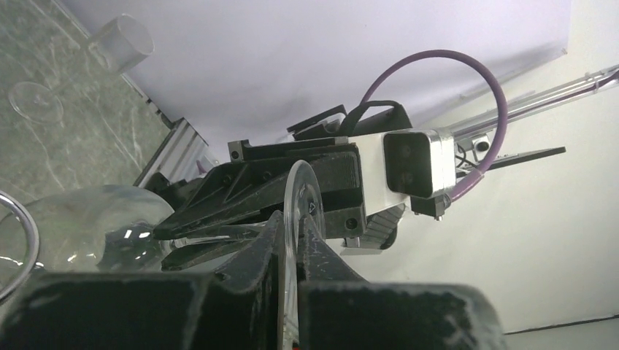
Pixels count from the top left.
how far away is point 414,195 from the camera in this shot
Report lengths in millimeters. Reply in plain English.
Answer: The distance from the camera to point 414,195 is 205 millimeters.
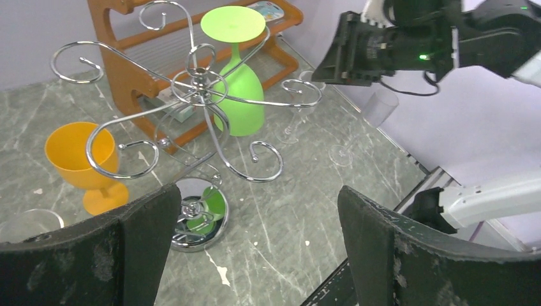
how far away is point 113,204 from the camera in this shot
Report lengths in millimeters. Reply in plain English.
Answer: The distance from the camera to point 113,204 is 498 millimeters.
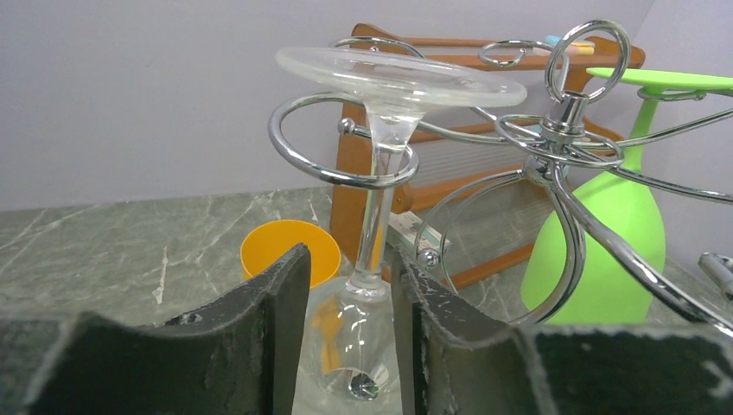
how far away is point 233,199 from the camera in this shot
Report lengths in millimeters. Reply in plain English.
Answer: The distance from the camera to point 233,199 is 627 millimeters.
